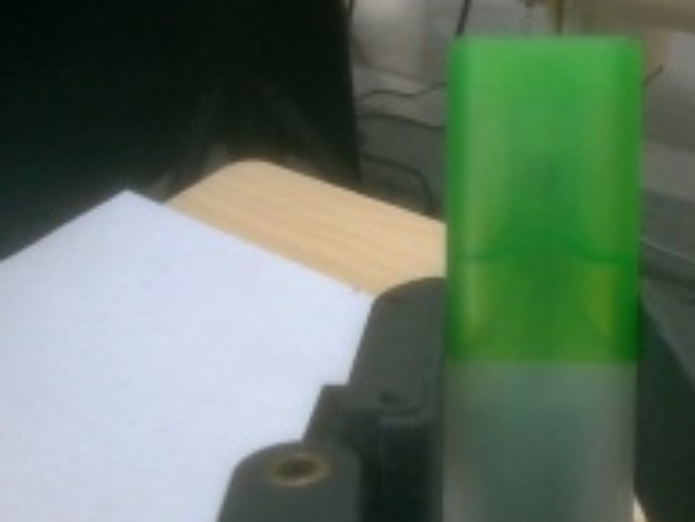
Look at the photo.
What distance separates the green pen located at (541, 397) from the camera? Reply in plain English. The depth of the green pen located at (541, 397) is 7.6 centimeters.
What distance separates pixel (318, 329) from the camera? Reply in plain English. The depth of pixel (318, 329) is 40.3 centimeters.
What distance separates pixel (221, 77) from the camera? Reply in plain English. The depth of pixel (221, 77) is 133.9 centimeters.
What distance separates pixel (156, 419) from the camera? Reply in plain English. The depth of pixel (156, 419) is 37.0 centimeters.
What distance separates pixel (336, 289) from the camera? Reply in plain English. The depth of pixel (336, 289) is 42.8 centimeters.
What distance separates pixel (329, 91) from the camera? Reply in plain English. The depth of pixel (329, 91) is 138.3 centimeters.
